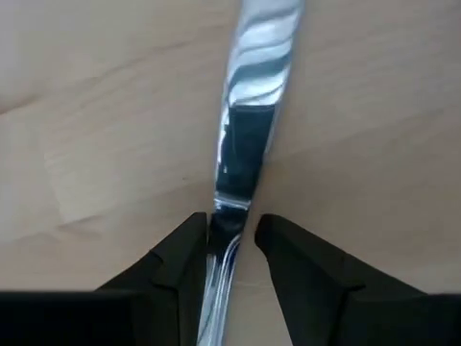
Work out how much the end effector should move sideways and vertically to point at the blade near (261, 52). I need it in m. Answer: right: 0.005 m, up: 0.056 m
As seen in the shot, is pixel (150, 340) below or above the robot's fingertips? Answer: below
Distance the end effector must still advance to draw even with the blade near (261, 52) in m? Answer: roughly 0.006 m
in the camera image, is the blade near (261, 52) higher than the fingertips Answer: yes
